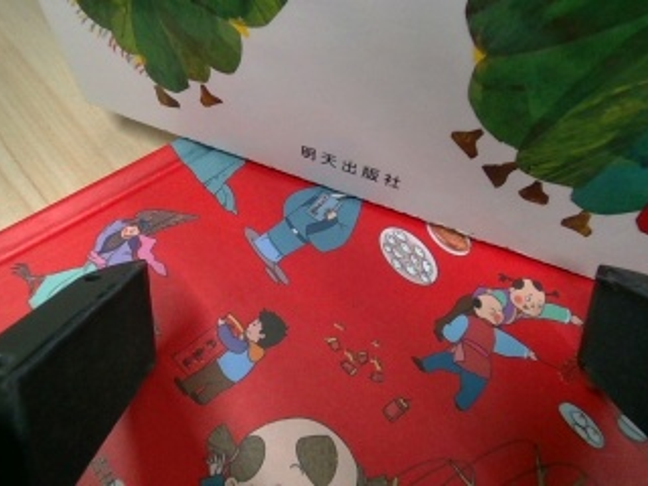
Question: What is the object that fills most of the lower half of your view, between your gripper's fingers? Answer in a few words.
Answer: a red illustrated book

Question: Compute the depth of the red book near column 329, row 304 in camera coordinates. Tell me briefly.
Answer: Somewhere near 4 in.

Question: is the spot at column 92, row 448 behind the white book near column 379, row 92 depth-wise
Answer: no

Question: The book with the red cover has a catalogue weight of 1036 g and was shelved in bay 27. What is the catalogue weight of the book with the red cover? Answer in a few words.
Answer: 1036 g

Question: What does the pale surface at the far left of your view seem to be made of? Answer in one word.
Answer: Wood

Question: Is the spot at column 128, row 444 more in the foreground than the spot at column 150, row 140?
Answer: yes

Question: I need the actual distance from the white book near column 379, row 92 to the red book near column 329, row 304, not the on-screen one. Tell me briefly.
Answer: 2 in or so.

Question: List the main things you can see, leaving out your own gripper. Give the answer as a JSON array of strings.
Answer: ["red book", "white book", "wooden surface"]

